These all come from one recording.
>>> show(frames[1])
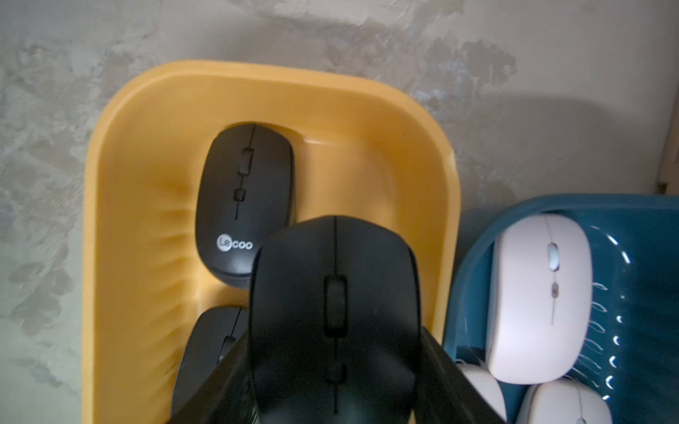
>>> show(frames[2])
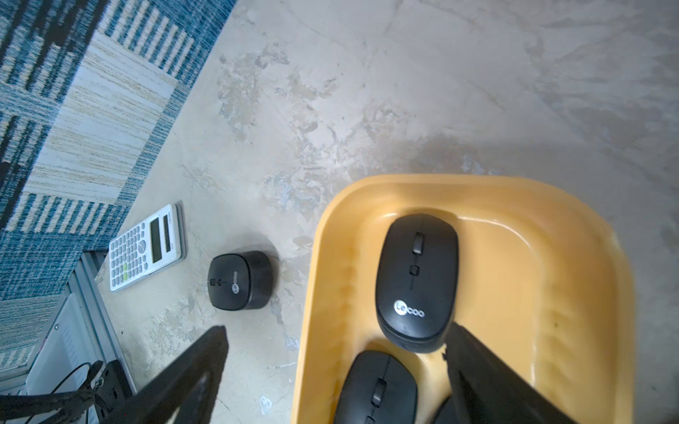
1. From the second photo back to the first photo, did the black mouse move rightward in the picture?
no
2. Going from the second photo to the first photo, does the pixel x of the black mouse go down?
yes
